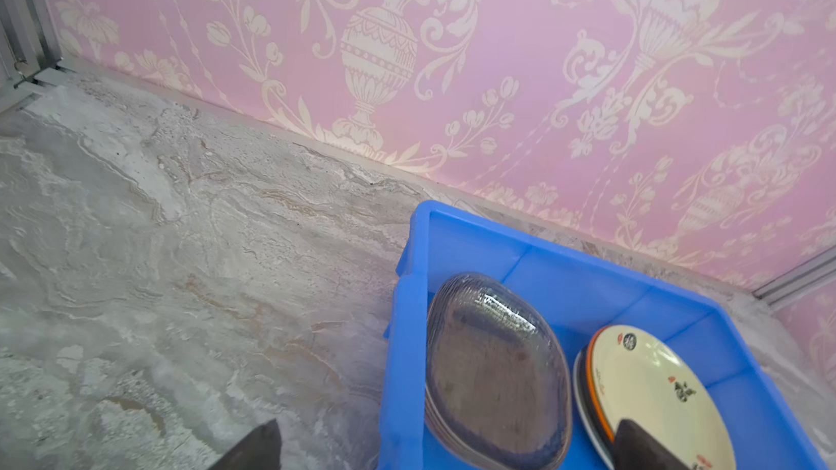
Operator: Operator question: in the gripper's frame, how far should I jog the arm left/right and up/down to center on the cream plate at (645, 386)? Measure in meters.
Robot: 0.201 meters right / 0.188 meters down
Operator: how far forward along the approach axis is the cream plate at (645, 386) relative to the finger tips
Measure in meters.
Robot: 0.186 meters
